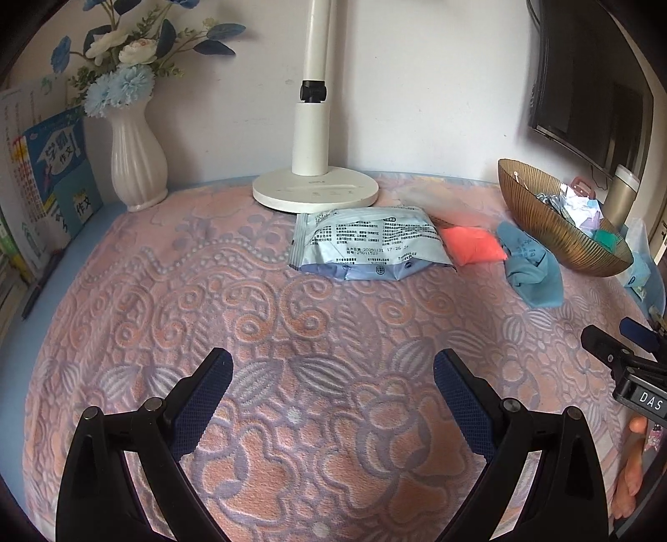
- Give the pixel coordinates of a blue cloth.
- (530, 267)
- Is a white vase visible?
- Yes.
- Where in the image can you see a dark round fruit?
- There isn't a dark round fruit in this view.
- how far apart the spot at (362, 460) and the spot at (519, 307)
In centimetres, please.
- Looks like 18.6 cm.
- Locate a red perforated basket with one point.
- I can't tell, because I don't see any red perforated basket.
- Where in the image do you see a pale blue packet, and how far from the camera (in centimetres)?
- (367, 242), 19.1 cm
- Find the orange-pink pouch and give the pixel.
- (471, 246)
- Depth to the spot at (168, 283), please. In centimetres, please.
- I'd estimate 18.1 cm.
